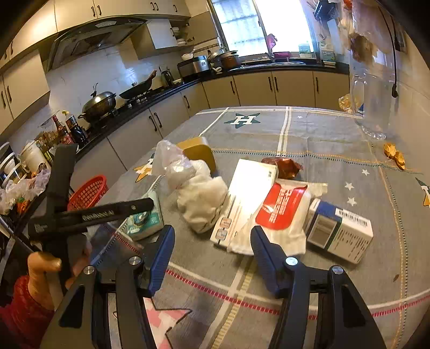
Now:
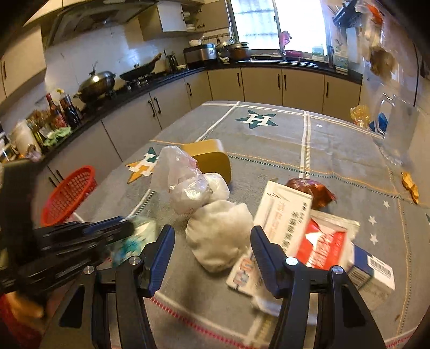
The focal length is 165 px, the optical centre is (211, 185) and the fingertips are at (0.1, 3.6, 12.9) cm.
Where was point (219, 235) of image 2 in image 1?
[199, 197]
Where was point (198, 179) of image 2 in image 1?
[183, 161]
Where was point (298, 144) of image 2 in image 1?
[277, 134]
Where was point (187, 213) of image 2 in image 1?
[178, 188]
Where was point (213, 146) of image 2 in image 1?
[199, 141]
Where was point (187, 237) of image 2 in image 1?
[178, 204]
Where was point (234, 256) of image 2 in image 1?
[214, 215]
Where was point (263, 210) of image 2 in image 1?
[236, 180]
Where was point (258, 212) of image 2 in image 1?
[232, 182]
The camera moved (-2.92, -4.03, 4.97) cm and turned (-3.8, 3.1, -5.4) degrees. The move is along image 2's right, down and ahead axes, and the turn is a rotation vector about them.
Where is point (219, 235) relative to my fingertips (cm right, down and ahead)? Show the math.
Same point in image 1: (199, 197)
Lens distortion: small
Without the rotation = (199, 197) rotated by (3.8, -3.1, 5.4) degrees = (189, 184)
Parallax in y = 184 - 235 = -51 px
Pixels from centre = 184 - 185 = -1 px
Depth = (focal length * move down - pixels from centre * move ahead) / parallax = (165 * (-4.03) - (-1) * 4.97) / (-51) = (-664.95 - (-4.97)) / (-51) = -659.98 / (-51) = 12.9 cm
Right of the camera = (x - centre x) * depth / focal length = (219 - 211) * 12.9 / 165 = 0.6 cm
Down from the camera = (y - centre y) * depth / focal length = (235 - 185) * 12.9 / 165 = 3.9 cm
From the fingertips = (right, down, depth) - fingertips = (0.6, 3.9, 12.9) - (0.1, 3.6, 12.9) = (0.5, 0.3, 0.0) cm
Between the fingers? yes
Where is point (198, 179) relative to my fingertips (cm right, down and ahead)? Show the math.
Same point in image 1: (183, 161)
Lens distortion: small
Without the rotation = (183, 161) rotated by (3.8, -3.1, 5.4) degrees = (176, 146)
Parallax in y = 146 - 179 = -33 px
Pixels from centre = 146 - 185 = -39 px
Depth = (focal length * move down - pixels from centre * move ahead) / parallax = (165 * (-4.03) - (-39) * 4.97) / (-33) = (-664.95 - (-193.83)) / (-33) = -471.12 / (-33) = 14.3 cm
Right of the camera = (x - centre x) * depth / focal length = (198 - 211) * 14.3 / 165 = -1.1 cm
Down from the camera = (y - centre y) * depth / focal length = (179 - 185) * 14.3 / 165 = -0.5 cm
From the fingertips = (right, down, depth) - fingertips = (-1.1, -0.5, 14.3) - (0.1, 3.6, 12.9) = (-1.2, -4.1, 1.4) cm
Between the fingers? no
